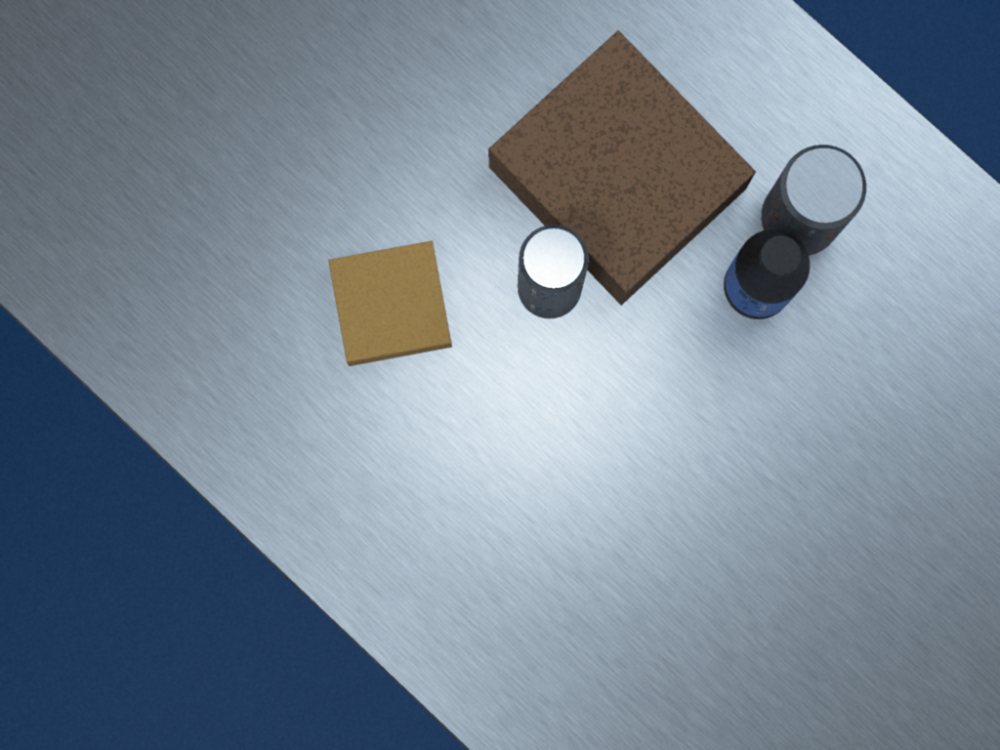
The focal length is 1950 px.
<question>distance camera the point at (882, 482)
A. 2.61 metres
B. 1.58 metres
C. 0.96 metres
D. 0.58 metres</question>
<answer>B. 1.58 metres</answer>
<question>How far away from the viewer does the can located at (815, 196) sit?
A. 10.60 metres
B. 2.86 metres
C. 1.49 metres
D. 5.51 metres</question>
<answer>C. 1.49 metres</answer>
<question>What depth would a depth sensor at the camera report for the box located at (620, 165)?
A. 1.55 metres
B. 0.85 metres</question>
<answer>A. 1.55 metres</answer>
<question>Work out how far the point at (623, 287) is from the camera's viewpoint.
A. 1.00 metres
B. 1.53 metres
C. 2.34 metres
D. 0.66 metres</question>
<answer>B. 1.53 metres</answer>
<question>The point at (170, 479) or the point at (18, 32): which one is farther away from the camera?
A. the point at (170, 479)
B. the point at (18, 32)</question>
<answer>A. the point at (170, 479)</answer>
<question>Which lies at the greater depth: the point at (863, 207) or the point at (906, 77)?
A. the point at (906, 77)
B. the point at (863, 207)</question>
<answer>A. the point at (906, 77)</answer>
